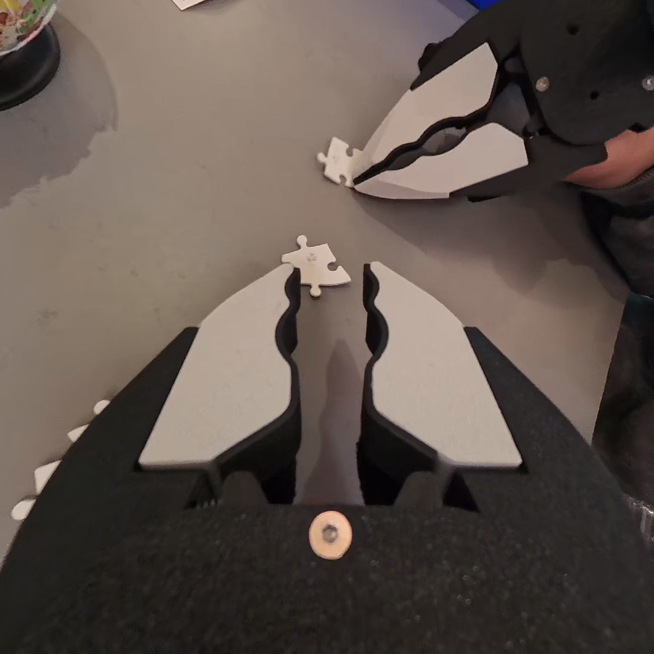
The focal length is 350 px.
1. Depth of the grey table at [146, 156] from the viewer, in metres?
0.170 metres
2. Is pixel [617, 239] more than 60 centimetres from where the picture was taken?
no
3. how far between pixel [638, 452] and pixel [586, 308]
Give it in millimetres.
107 millimetres
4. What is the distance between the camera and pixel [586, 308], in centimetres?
25.8 centimetres
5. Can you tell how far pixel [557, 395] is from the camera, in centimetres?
22.7 centimetres
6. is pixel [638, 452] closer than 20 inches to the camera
yes
